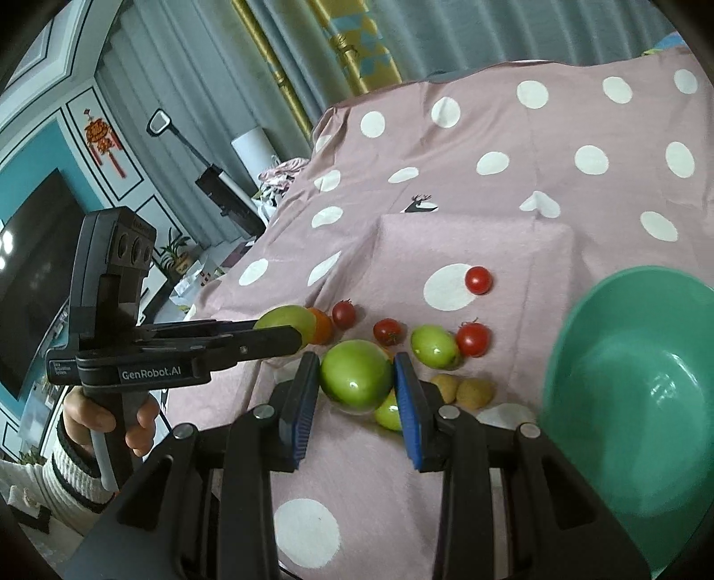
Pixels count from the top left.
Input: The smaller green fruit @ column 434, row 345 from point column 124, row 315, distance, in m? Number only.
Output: 0.237
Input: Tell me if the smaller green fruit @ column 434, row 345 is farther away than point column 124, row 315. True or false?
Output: True
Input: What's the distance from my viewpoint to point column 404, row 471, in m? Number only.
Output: 0.153
